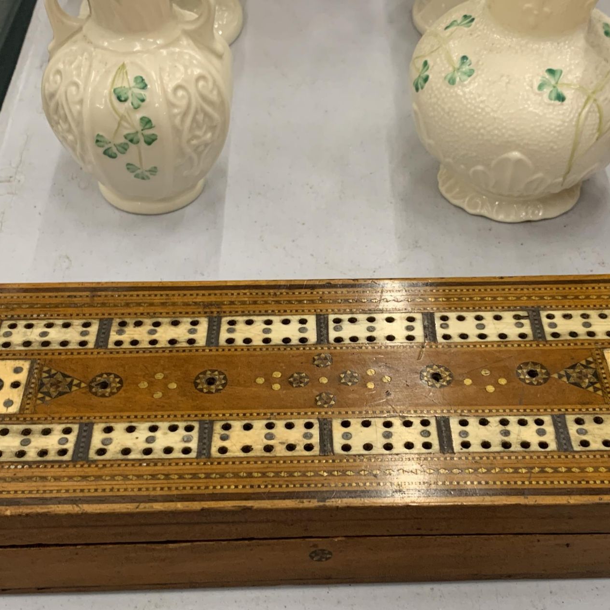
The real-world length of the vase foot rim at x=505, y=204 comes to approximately 54 mm.
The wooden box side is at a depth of 470 mm.
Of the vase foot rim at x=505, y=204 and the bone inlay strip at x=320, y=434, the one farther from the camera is the vase foot rim.
